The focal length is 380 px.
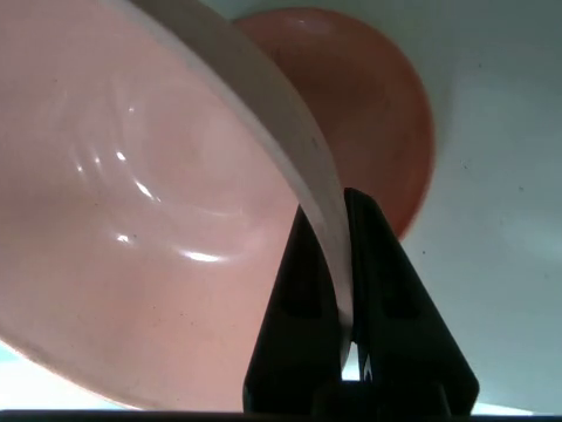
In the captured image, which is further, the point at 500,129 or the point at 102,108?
the point at 500,129

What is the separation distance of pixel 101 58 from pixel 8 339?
0.114m

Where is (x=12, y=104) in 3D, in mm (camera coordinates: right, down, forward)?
(-97, -38, 145)

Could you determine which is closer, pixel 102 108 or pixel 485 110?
pixel 102 108

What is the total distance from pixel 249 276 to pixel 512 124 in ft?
0.496

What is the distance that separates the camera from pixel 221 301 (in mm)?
162

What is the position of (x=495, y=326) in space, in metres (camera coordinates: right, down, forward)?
(0.095, 0.051, 0.161)

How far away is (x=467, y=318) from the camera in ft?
0.544

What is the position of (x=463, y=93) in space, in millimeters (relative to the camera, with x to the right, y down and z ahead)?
(99, -64, 200)

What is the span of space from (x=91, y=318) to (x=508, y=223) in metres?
0.191

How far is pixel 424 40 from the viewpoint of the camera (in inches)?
8.31

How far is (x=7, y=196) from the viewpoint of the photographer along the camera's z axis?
159 mm

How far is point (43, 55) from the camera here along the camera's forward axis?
0.133 metres

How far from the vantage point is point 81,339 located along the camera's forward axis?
0.544ft

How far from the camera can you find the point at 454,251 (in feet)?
0.573

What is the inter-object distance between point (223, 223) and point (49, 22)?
89 mm

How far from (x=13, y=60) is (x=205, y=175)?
73 millimetres

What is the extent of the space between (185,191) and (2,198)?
2.80 inches

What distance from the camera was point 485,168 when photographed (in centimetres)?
18.2

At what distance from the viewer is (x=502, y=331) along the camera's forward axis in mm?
160
